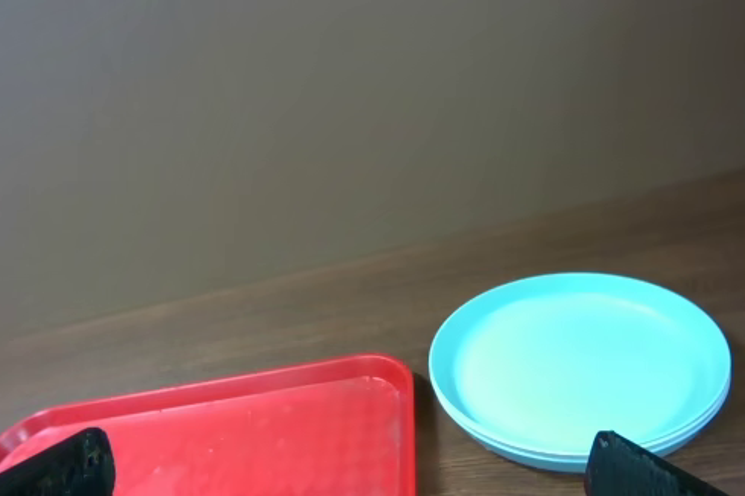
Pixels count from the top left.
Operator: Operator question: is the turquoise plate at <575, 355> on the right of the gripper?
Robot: yep
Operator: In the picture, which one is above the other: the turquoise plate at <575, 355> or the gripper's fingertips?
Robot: the turquoise plate at <575, 355>
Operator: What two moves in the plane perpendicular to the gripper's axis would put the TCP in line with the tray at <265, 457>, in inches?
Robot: left by 2.6 in / down by 8.3 in
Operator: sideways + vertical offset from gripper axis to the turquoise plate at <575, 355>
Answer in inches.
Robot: right by 6.6 in / down by 5.5 in
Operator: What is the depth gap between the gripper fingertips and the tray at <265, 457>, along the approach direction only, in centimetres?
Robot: 20.9 cm
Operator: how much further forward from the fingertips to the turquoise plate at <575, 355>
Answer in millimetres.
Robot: 240 mm
